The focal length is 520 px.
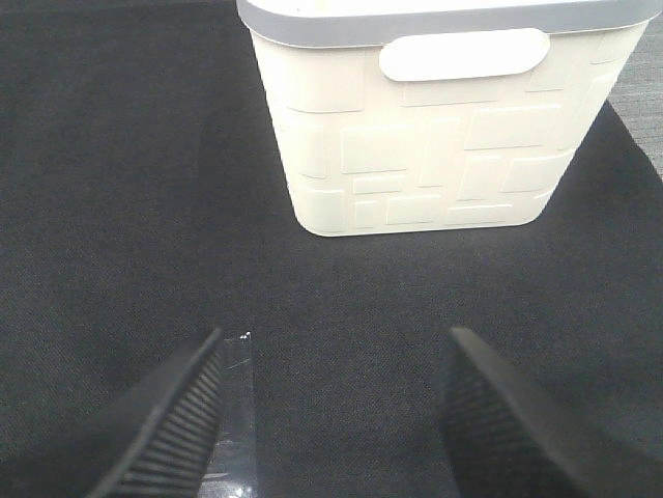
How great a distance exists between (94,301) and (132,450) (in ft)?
1.170

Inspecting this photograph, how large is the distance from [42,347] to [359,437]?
0.230 m

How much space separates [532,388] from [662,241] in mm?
397

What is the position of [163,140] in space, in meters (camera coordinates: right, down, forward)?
(-0.163, -0.087, 0.504)

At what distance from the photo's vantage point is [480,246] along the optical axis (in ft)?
1.365

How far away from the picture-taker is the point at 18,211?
1.478 ft

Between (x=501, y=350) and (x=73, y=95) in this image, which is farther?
(x=73, y=95)

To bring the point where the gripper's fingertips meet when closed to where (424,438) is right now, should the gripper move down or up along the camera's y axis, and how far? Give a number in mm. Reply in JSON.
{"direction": "down", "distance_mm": 97}

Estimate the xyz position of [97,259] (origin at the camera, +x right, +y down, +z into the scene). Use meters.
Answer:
(-0.186, 0.023, 0.417)

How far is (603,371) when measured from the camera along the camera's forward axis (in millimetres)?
348

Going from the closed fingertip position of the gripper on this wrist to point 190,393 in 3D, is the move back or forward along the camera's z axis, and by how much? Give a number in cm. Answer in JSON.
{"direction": "back", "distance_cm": 2.8}

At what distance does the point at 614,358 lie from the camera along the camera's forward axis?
35.4 centimetres

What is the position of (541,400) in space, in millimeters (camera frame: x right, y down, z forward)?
(34, 28, 86)

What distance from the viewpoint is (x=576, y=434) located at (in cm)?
7.6

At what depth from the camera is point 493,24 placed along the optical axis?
256 mm

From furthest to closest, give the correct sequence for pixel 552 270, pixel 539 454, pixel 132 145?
pixel 132 145
pixel 552 270
pixel 539 454

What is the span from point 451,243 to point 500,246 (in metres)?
0.039

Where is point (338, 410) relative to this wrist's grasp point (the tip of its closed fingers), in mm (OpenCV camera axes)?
(4, 85, 216)

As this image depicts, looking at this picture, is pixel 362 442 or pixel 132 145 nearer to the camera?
pixel 362 442

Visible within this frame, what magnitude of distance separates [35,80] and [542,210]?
0.535m

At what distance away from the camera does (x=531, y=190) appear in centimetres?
38.0

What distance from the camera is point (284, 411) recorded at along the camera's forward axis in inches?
13.26

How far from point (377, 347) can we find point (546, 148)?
0.174 m

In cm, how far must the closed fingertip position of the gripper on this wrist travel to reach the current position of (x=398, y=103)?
21.6

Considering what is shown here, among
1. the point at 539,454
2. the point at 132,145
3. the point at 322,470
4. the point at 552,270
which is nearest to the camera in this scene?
the point at 539,454

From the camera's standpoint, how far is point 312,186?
1.230 ft

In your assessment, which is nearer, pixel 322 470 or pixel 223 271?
pixel 322 470
